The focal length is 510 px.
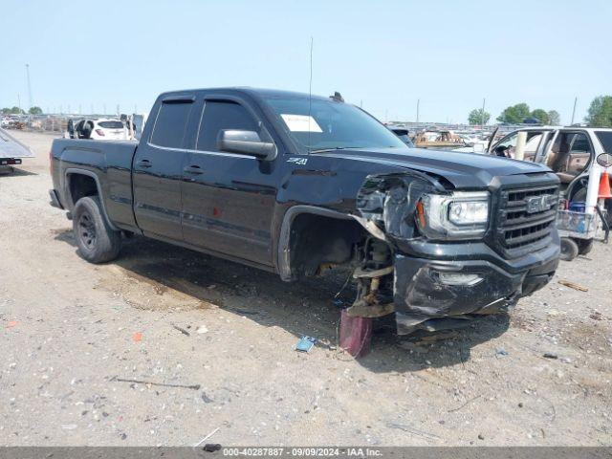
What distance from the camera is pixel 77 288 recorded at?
5.29 meters

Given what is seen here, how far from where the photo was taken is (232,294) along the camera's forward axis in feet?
17.1

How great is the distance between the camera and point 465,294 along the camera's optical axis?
10.4ft

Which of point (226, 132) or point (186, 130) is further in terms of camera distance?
point (186, 130)

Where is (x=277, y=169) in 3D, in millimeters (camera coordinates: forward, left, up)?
(3936, 217, 459)

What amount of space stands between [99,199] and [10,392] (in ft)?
10.1

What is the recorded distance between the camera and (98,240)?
236 inches

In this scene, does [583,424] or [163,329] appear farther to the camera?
[163,329]

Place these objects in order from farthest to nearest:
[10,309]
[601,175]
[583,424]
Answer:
[601,175], [10,309], [583,424]

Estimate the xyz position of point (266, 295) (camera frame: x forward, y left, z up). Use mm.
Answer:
(5180, 401, -662)

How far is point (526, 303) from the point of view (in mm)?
5062

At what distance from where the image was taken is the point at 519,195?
135 inches

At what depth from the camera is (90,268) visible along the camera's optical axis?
606 cm

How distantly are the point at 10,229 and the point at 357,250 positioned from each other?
21.6ft

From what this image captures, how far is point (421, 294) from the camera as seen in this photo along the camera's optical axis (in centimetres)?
315

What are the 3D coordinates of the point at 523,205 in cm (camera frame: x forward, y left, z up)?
(345, -146, 16)

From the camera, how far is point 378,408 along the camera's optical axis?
3.19 metres

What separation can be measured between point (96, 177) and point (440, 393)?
4419 millimetres

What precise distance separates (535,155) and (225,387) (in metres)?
7.42

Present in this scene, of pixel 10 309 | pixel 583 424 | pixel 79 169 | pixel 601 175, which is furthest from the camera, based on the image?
pixel 601 175

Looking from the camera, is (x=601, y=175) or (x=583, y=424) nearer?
(x=583, y=424)

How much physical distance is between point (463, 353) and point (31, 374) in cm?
313

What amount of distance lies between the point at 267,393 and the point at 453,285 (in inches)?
54.2
